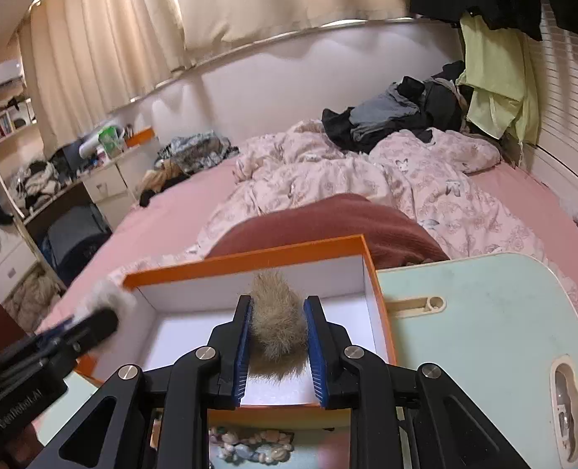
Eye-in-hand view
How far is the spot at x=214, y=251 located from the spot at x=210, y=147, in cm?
Estimated: 113.4 centimeters.
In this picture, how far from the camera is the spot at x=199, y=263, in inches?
It's 8.7 inches away.
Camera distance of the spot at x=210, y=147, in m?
About 1.304 meters from the camera.
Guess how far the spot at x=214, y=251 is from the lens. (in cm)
Estimated at 34.0 centimeters.
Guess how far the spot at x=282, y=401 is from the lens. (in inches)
Around 6.3 inches.
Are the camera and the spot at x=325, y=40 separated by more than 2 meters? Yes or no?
no
